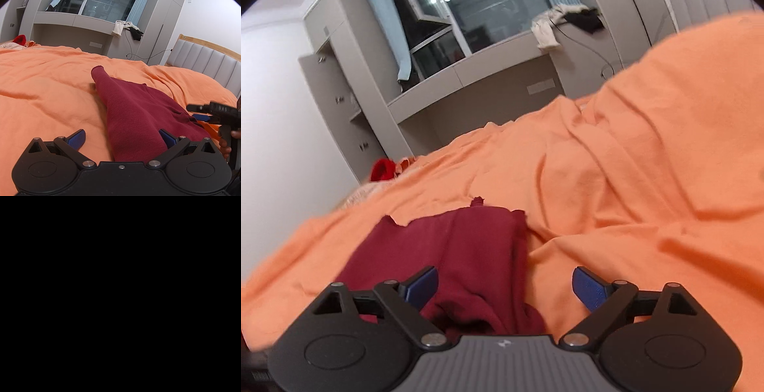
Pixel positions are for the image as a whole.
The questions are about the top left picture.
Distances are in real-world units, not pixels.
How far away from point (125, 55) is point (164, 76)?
1.279 m

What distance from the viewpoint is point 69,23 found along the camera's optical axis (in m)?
1.146

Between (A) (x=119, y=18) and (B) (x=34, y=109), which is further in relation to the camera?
(A) (x=119, y=18)

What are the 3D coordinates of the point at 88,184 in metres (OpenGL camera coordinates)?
(-0.018, -0.042, -0.046)

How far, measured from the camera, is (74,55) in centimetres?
46.3

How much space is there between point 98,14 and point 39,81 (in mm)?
2387

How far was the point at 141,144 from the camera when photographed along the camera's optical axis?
0.107 meters

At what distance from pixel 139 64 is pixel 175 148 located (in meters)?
0.585

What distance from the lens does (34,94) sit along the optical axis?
16.0 cm

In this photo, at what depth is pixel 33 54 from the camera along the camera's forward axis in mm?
304

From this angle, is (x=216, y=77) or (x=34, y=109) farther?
(x=216, y=77)

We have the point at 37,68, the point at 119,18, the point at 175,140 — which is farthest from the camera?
the point at 119,18

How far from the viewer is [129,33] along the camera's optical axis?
1463 mm

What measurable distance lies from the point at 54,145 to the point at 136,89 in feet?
0.666

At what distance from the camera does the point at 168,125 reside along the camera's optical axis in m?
0.178

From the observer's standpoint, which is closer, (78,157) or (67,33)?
(78,157)

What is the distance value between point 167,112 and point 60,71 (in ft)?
0.947

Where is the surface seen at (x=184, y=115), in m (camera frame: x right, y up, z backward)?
(0.128, -0.025, -0.208)

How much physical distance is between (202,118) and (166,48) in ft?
6.257

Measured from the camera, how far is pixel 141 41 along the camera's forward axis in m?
1.586

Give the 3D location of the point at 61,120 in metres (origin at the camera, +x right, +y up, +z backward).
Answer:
(-0.092, -0.026, -0.153)

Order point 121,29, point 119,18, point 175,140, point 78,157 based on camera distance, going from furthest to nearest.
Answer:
point 119,18 → point 121,29 → point 175,140 → point 78,157

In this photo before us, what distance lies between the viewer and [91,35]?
173.1 centimetres
